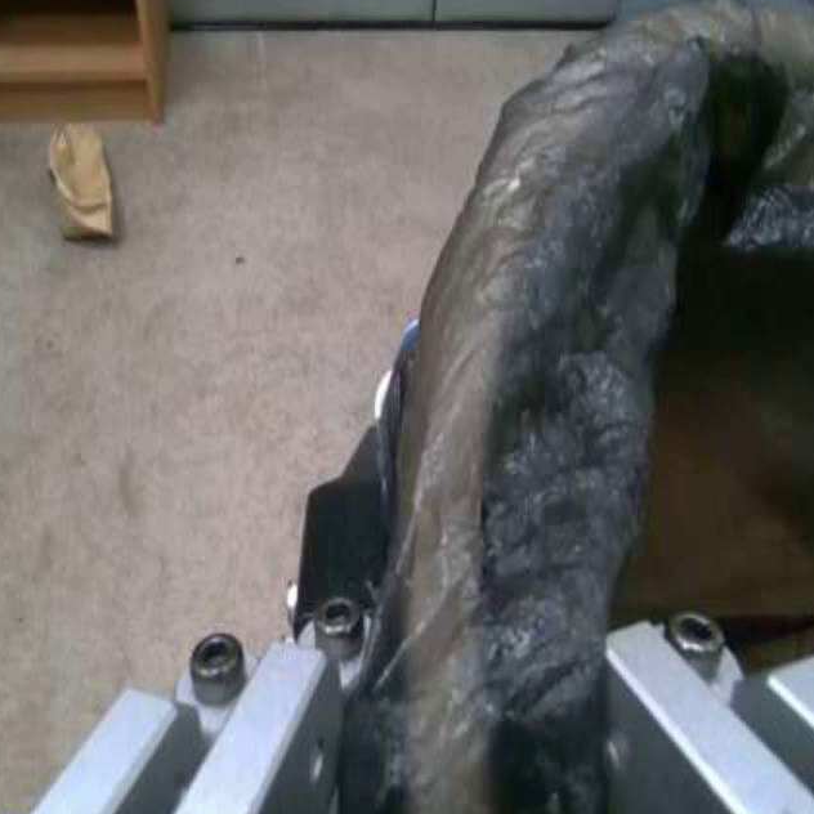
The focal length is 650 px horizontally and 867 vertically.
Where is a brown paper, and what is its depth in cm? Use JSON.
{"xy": [74, 157], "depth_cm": 98.1}
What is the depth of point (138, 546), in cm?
66.1
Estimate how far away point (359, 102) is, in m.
1.27
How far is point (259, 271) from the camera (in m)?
0.94
